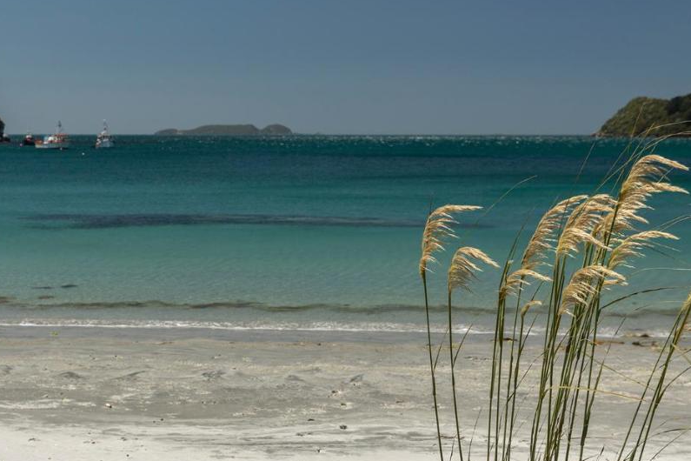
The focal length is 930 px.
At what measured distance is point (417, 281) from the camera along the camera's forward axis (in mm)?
20666

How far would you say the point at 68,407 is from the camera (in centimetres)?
993

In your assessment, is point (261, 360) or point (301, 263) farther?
point (301, 263)

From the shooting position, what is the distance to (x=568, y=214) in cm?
356

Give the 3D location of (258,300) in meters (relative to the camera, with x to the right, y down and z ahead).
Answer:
(-1.76, 1.42, 18.72)

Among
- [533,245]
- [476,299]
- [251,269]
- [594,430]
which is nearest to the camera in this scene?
[533,245]

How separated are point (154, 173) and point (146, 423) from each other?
231 feet

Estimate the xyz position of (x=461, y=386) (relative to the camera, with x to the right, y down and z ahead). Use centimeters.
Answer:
(143, 193, 1137)

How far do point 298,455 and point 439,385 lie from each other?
3730mm

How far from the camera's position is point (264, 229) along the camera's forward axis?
111 ft

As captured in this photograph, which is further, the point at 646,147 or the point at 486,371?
the point at 486,371

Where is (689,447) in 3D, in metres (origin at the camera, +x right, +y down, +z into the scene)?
(3.15, 1.99, 8.41)

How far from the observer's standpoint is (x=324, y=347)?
14.0 meters

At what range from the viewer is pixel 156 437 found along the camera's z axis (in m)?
8.66

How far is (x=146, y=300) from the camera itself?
1864cm

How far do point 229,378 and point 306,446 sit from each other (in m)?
3.22

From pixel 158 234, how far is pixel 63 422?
76.0 feet

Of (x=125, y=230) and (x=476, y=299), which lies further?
(x=125, y=230)

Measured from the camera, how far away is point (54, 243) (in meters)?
28.9

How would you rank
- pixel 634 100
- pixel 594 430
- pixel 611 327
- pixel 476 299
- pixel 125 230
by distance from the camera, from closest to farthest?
pixel 634 100 → pixel 594 430 → pixel 611 327 → pixel 476 299 → pixel 125 230

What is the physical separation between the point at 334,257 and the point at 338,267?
215 centimetres

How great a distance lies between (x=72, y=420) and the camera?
9.35m

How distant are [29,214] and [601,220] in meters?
38.9
